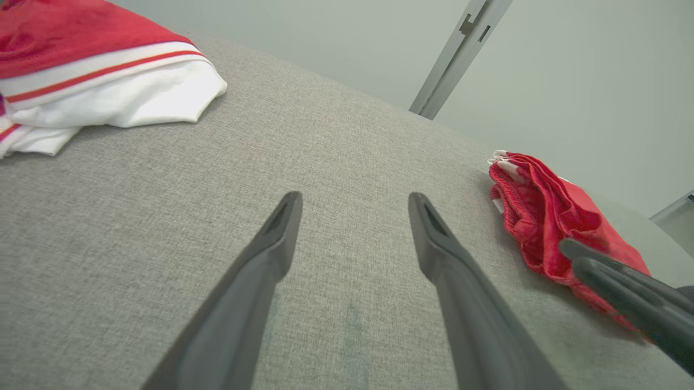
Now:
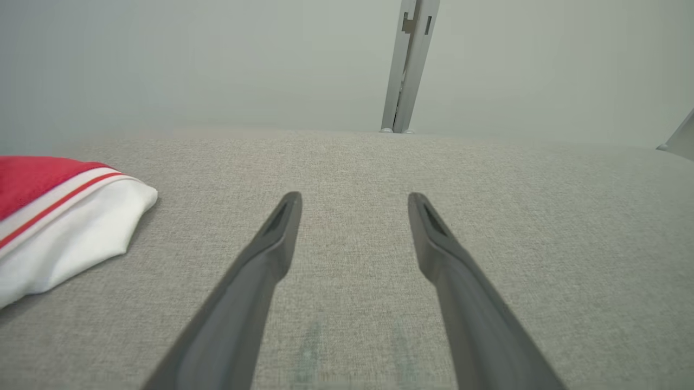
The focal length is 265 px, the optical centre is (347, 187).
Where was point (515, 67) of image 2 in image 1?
[544, 102]
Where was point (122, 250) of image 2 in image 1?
[194, 120]
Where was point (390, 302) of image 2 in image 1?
[405, 230]
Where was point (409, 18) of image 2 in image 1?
[469, 21]
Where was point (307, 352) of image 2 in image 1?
[337, 240]
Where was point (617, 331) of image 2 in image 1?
[568, 311]
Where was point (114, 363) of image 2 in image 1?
[182, 198]
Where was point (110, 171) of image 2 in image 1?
[196, 50]
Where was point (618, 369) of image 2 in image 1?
[562, 335]
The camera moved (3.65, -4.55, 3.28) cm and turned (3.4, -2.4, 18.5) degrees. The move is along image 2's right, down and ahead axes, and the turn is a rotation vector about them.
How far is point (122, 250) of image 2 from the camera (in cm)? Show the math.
Match in image 1: (194, 120)
Lens distortion: too large to triangulate
Depth ~ 17.7 cm
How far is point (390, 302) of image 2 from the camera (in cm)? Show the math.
Match in image 1: (405, 230)
Lens distortion: small
Corrected for the turn = (405, 230) rotated by (-3.4, 2.4, -18.5) degrees = (431, 224)
Disparity in y = 224 - 302 = -78 px
Pixels from centre = 224 - 187 = 37 px
Depth = (focal length * move down - pixels from centre * move ahead) / disparity = (265 * (-4.55) - 37 * 3.28) / (-78) = (-1205.75 - 121.36) / (-78) = -1327.11 / (-78) = 17.0 cm
